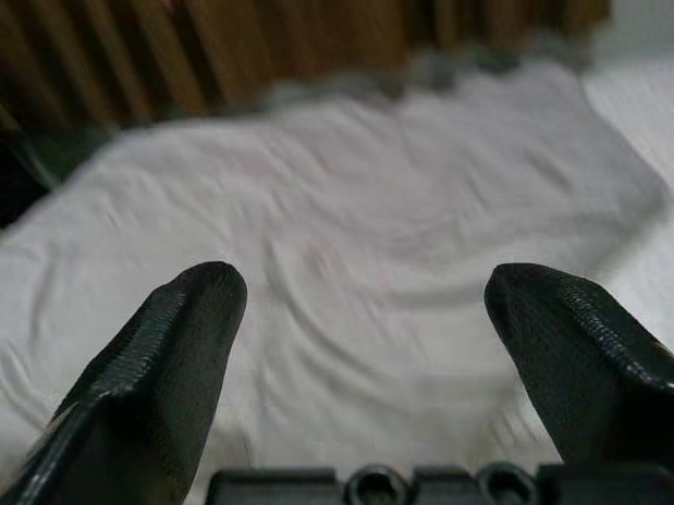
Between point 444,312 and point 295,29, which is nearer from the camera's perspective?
point 444,312

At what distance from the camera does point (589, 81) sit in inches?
39.53

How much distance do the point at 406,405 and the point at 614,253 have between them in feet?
1.046

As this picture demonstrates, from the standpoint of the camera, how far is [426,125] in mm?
946

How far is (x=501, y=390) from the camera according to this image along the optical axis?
0.392m

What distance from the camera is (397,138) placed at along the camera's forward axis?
0.931m

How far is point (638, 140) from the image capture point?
74.0 centimetres

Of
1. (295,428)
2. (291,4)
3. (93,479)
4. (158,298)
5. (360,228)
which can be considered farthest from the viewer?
(291,4)

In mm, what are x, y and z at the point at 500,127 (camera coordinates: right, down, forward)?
(319, -244, 853)

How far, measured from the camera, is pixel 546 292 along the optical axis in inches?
3.15

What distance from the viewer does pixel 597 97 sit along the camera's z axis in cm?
92.5

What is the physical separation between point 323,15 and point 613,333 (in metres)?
1.158

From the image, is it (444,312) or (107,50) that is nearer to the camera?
(444,312)

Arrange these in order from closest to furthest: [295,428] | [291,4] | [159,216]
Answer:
[295,428]
[159,216]
[291,4]

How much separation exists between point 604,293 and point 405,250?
504mm

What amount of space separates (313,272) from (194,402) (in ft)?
1.468

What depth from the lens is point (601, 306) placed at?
0.236 feet

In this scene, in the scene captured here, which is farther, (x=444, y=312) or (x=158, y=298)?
(x=444, y=312)

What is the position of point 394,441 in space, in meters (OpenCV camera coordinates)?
(0.050, 0.163, 0.380)

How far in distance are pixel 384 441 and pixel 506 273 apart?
1.067 ft

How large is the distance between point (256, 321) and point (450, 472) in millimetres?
503

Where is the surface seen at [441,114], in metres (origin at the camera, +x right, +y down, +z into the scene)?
(0.232, -0.306, 0.972)

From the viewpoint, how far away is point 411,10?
3.300 ft
